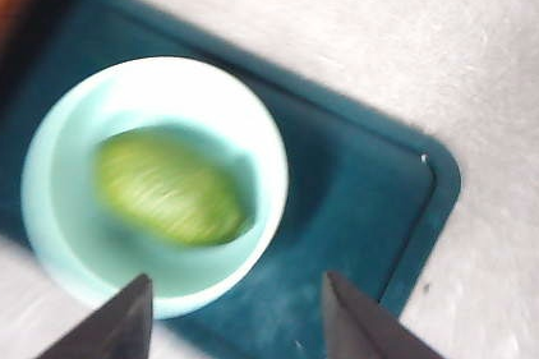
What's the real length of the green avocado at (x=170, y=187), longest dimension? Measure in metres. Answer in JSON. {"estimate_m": 0.080}
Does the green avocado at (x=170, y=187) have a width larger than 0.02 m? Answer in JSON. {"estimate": true}
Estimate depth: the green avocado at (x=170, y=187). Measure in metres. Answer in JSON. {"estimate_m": 0.272}
